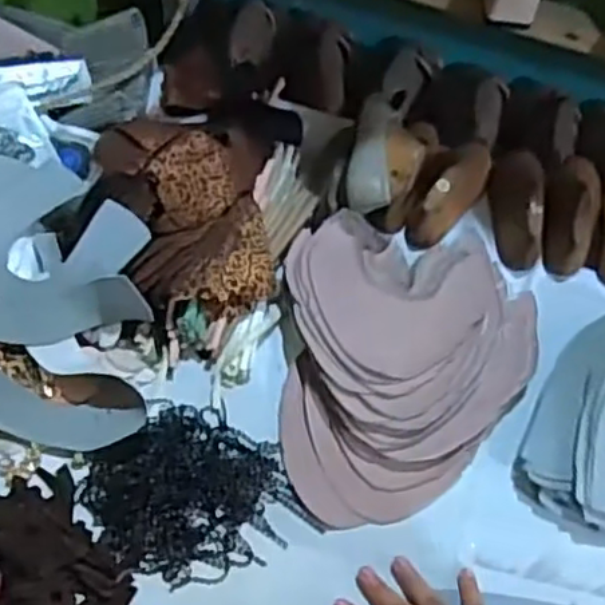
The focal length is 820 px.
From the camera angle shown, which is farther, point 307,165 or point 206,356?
point 307,165

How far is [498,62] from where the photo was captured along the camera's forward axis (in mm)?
1259

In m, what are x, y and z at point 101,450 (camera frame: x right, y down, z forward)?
(-0.175, 0.129, 0.686)

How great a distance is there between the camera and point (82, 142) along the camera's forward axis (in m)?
0.813

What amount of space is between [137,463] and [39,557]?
0.369ft

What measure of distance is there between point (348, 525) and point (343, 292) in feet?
0.684

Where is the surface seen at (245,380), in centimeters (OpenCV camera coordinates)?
(-5.3, 7.4, 74.6)

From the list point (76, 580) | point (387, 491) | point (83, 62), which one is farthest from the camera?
point (83, 62)

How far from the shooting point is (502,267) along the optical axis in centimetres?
84.3

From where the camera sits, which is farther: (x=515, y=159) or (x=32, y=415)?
(x=515, y=159)

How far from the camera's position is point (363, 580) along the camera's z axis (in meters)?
0.657

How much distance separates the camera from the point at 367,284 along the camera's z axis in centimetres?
76.8

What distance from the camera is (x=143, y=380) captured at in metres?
0.729

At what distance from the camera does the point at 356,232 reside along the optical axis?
0.828 m

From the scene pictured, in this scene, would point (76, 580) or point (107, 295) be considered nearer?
point (76, 580)

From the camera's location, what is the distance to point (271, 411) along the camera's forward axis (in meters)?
0.734

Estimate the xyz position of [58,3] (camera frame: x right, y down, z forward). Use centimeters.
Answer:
(-33.3, -39.3, 115.8)

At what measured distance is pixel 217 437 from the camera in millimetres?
711

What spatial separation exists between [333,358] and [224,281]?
0.119 metres

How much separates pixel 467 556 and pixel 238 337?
0.908 feet

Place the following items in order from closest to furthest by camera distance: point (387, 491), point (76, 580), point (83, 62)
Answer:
point (76, 580) → point (387, 491) → point (83, 62)

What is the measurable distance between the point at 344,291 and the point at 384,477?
17.1 centimetres

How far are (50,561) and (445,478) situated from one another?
341 mm
